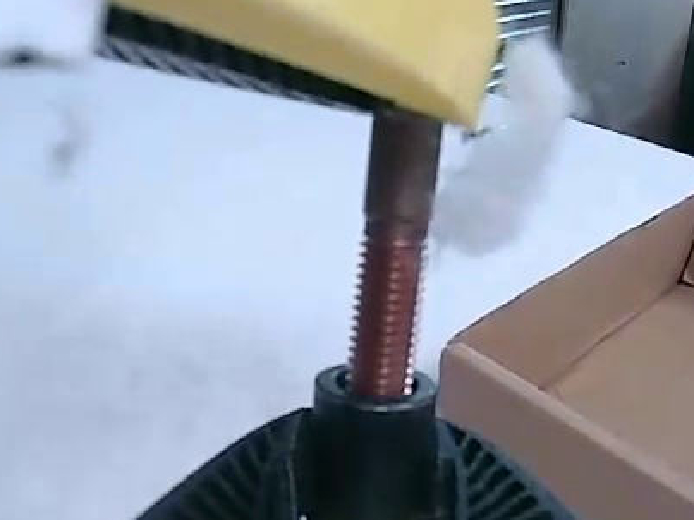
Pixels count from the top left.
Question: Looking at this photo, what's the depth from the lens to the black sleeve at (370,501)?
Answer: Approximately 11.2 centimeters.

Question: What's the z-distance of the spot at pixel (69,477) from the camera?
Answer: 20.0 centimeters.

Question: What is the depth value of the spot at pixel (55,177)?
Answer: The camera is 35.6 centimeters from the spot at pixel (55,177).

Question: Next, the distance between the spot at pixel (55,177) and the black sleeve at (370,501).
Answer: Straight line: 28.7 centimeters.

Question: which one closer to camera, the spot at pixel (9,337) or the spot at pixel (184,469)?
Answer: The spot at pixel (184,469) is the nearer one.

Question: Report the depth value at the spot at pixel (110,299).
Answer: Estimated at 27.3 centimeters.

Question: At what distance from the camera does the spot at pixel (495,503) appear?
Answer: I'd say 10.1 centimeters.

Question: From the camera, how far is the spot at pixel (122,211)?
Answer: 33.0 centimeters or so.

